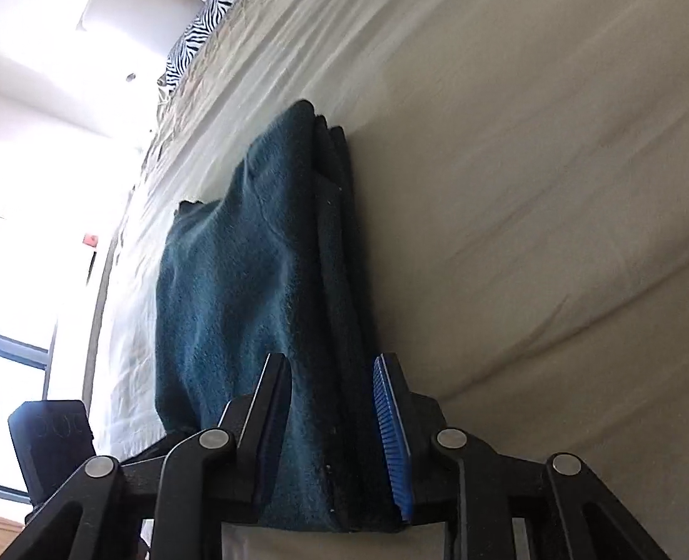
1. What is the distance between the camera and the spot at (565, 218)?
156 mm.
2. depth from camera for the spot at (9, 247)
2012 mm.
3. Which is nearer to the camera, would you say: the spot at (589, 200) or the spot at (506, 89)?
The spot at (589, 200).
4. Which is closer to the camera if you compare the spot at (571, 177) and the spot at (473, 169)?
The spot at (571, 177).
